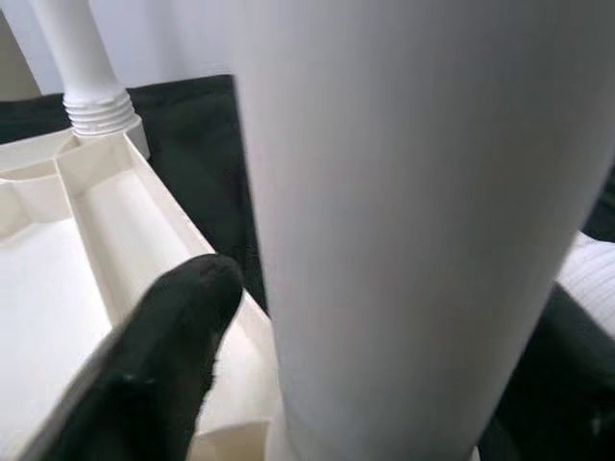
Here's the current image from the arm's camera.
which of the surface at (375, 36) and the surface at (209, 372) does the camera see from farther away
surface at (209, 372)
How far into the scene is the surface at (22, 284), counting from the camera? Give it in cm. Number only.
22
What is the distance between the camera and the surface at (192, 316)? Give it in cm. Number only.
7
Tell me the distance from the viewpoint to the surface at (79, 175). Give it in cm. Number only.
28
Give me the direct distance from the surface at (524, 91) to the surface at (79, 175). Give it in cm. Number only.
31
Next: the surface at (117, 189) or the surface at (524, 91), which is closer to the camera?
surface at (524, 91)
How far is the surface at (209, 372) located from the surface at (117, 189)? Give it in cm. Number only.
25
